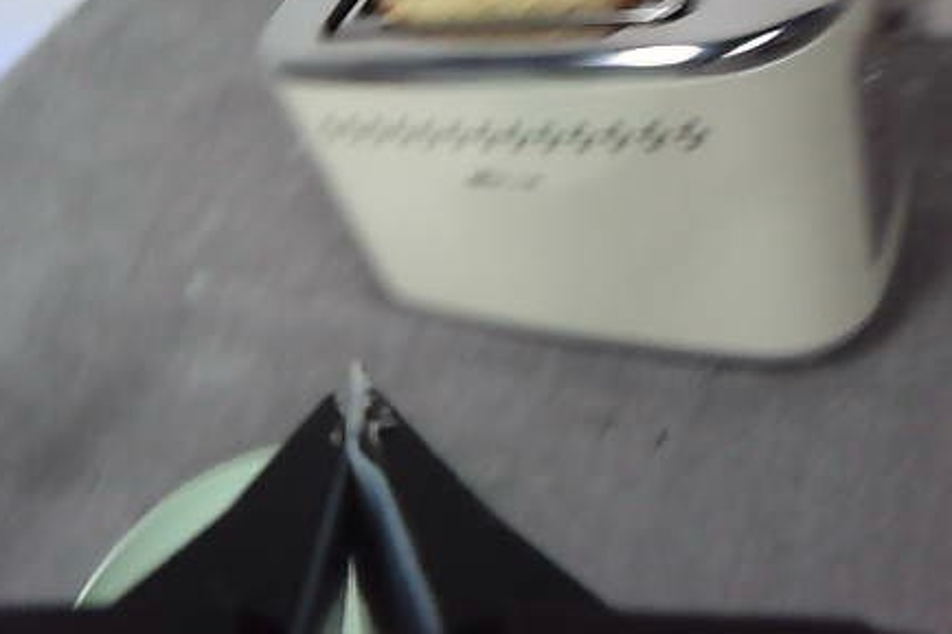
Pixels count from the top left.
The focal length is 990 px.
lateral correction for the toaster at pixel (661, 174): Right.
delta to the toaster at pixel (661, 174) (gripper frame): 4.5 inches right, then 1.7 inches down, then 9.2 inches forward.
